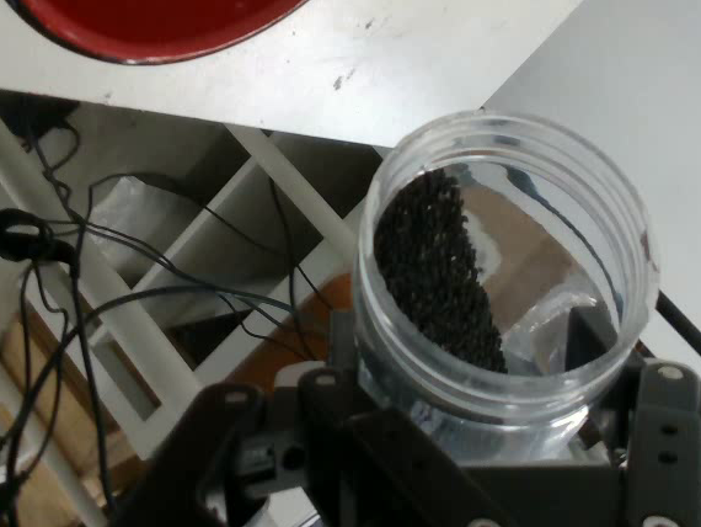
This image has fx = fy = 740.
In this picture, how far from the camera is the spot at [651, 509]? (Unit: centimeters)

roughly 10.0 centimetres

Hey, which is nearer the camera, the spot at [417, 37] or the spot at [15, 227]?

the spot at [417, 37]

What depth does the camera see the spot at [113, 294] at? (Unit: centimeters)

roughly 73.5 centimetres

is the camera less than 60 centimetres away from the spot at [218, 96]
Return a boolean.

true

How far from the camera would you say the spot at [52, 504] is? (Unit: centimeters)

roughly 164.2 centimetres

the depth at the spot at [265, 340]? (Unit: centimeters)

roughly 125.1 centimetres

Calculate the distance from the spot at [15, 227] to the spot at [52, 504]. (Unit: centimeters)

roughly 120.2 centimetres

